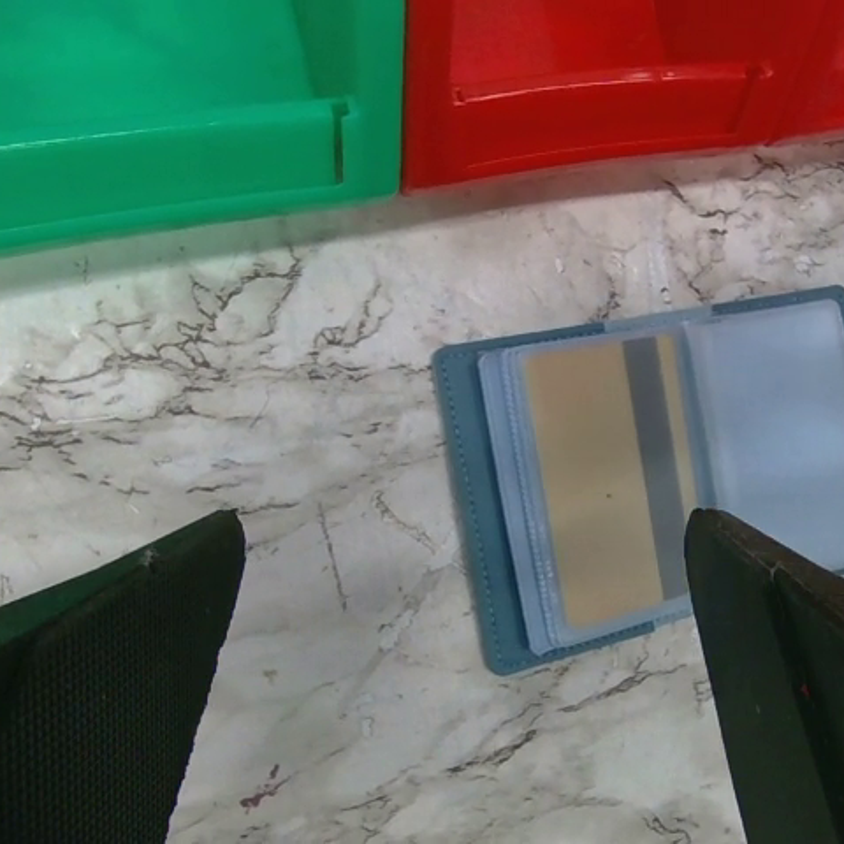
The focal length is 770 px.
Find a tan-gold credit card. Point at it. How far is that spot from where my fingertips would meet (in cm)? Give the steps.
Where the fingertips would meet: at (464, 527), depth ≈ 14.9 cm
Tan-gold credit card: at (600, 385), depth ≈ 24.1 cm
Forward = object depth - fingertip depth = 24.1 - 14.9 = 9.2 cm
Right of the fingertips ≈ 3.8 cm
Down from the fingertips ≈ -3.3 cm
Total distance = √(forward² + right² + down²) = √(9.2² + 3.8² + (-3.3)²) = 10.5 cm
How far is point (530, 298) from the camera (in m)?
0.244
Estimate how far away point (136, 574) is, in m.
0.106
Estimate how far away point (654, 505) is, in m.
0.247
